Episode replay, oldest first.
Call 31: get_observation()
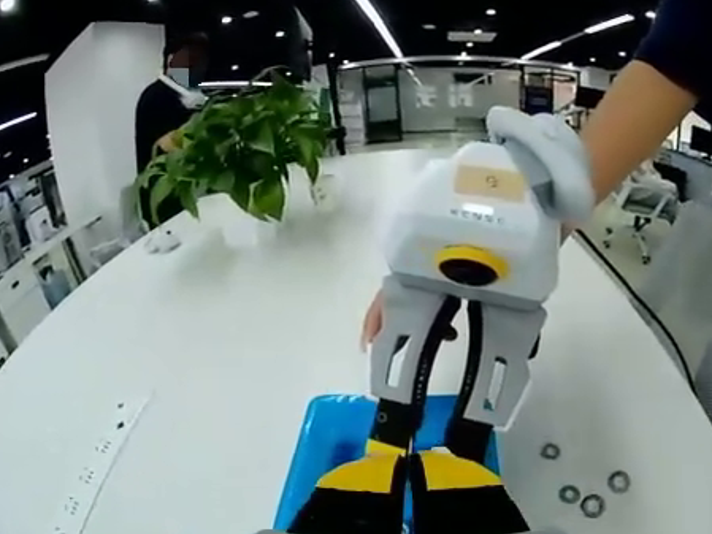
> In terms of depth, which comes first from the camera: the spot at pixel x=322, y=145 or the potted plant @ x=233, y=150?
The potted plant @ x=233, y=150
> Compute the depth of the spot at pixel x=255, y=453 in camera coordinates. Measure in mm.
Roughly 233 millimetres
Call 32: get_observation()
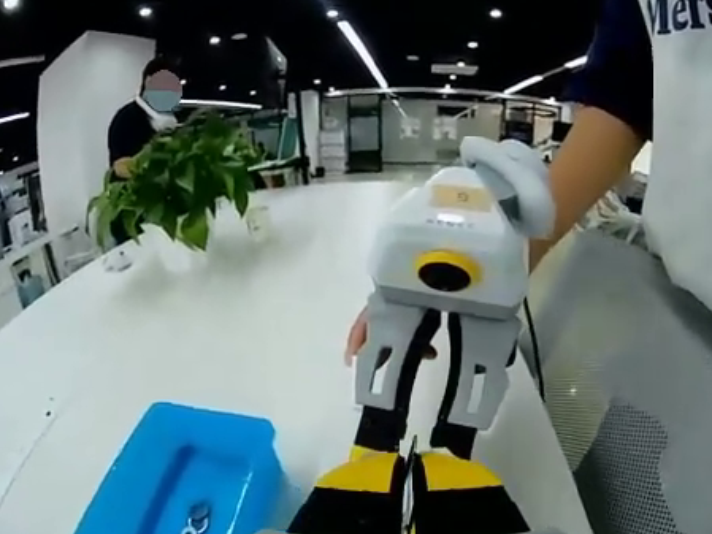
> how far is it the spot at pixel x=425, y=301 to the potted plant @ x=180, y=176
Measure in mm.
Roughly 540 millimetres
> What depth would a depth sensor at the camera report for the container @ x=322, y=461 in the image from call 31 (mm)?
Roughly 200 millimetres
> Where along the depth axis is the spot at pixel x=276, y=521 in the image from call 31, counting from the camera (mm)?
Roughly 136 millimetres
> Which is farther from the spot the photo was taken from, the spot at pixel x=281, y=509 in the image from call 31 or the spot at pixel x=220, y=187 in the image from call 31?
The spot at pixel x=220, y=187 in the image from call 31
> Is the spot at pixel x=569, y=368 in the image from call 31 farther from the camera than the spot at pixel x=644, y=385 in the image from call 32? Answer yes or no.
Yes
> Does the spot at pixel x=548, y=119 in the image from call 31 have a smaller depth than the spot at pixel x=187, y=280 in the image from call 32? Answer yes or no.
Yes
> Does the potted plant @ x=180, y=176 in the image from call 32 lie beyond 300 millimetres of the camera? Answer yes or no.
Yes
